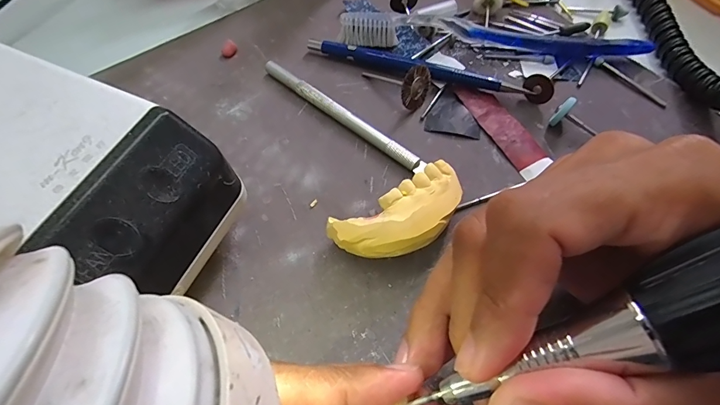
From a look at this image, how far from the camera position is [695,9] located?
276 mm

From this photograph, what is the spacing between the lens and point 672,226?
0.087 m

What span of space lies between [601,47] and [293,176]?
7.89 inches

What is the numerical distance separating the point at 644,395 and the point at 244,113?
21.7 centimetres

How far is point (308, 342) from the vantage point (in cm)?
16.6

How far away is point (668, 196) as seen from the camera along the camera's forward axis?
3.40 inches

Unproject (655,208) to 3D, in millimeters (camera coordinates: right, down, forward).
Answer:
(67, 1, 86)

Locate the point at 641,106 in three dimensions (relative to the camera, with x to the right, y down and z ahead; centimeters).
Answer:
(16.4, -5.6, 22.4)

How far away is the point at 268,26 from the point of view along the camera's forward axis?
0.266 meters

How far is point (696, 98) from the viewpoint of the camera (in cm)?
21.5

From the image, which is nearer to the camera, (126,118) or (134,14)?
(126,118)

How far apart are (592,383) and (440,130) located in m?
0.156

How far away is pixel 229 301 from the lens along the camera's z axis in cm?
17.4

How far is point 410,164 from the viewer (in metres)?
0.202

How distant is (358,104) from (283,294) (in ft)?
0.393

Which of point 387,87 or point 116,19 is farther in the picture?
point 116,19

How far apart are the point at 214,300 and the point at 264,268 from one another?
0.026 metres

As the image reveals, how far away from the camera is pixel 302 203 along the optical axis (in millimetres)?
198

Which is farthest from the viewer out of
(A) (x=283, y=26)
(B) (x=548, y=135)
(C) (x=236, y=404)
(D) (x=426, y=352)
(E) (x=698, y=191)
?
(A) (x=283, y=26)

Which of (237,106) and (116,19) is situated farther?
(116,19)

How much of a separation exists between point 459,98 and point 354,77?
66 mm

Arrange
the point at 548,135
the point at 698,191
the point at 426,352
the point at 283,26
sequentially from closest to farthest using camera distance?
the point at 698,191
the point at 426,352
the point at 548,135
the point at 283,26

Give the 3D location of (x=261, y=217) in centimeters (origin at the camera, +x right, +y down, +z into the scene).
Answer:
(-5.0, 0.8, 19.5)
